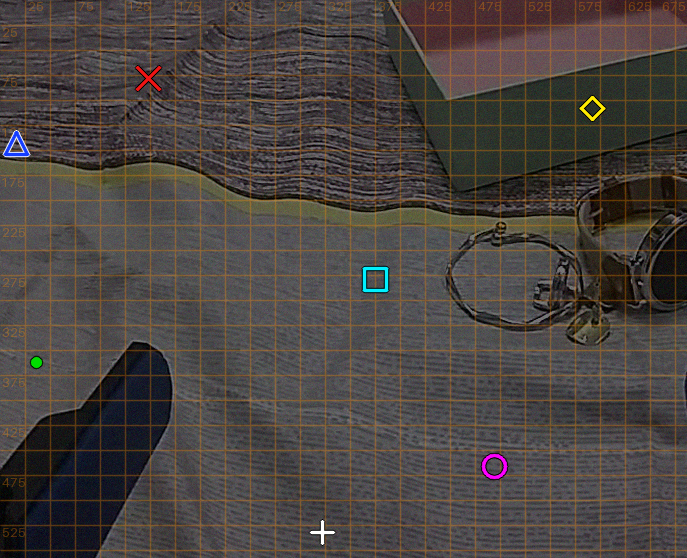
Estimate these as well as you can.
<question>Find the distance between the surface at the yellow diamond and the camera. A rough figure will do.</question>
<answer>about 10 inches</answer>
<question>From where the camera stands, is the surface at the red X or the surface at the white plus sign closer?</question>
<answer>the surface at the white plus sign</answer>
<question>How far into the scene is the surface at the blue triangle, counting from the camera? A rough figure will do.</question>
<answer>about 13 inches</answer>
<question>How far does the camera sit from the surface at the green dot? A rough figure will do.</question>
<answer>about 9 inches</answer>
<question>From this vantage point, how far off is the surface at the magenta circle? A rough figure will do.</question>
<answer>about 7 inches</answer>
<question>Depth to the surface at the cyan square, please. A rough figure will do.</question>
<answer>about 10 inches</answer>
